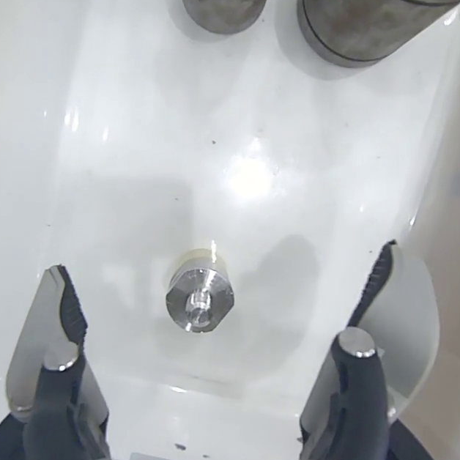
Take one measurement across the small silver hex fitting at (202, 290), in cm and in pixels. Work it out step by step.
True size ≈ 2.5 cm
Opposite edges: (166, 306), (228, 279)
Size in the image = √((228 - 166)² + (306 - 279)²) = 68 px
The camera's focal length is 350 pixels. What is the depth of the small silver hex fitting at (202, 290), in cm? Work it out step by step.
Depth = focal length × true size / size in the image = 350 × 2.5 / 68 = 12.9 cm
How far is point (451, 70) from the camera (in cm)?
15.8
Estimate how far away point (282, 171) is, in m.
0.165
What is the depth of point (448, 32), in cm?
15.6
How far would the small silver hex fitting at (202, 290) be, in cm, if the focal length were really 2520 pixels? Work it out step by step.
Depth = focal length × true size / size in the image = 2520 × 2.5 / 68 = 92.6 cm
